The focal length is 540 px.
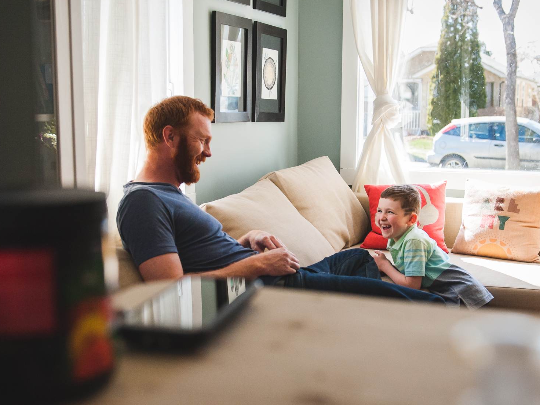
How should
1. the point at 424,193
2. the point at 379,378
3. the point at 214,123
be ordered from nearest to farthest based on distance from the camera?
1. the point at 379,378
2. the point at 214,123
3. the point at 424,193

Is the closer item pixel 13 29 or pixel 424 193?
pixel 13 29

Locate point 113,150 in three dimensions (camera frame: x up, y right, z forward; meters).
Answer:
(0.19, -0.57, 1.91)

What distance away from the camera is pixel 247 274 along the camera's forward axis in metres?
1.78

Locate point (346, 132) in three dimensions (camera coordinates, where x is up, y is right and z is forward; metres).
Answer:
(0.50, 0.55, 3.89)

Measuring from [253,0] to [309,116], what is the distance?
1076 millimetres

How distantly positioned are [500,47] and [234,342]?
3.59 meters

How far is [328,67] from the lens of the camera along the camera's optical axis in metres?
3.94

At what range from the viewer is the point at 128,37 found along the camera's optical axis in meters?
1.91

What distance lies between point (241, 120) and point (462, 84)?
1.60 metres

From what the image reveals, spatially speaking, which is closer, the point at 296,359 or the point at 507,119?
the point at 296,359

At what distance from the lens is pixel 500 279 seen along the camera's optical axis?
103 inches

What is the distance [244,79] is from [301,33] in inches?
42.7

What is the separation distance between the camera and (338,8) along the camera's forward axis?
3.87 meters

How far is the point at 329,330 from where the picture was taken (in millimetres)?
570

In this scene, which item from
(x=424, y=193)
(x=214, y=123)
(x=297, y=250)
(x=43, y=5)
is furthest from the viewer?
(x=424, y=193)

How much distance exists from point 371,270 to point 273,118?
167 centimetres

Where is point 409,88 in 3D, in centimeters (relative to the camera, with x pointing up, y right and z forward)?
(80, 97, 382)

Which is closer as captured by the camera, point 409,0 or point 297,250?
point 297,250

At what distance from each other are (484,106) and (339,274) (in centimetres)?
213

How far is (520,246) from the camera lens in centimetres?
300

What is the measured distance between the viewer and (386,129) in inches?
143

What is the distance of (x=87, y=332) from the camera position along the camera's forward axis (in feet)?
1.43
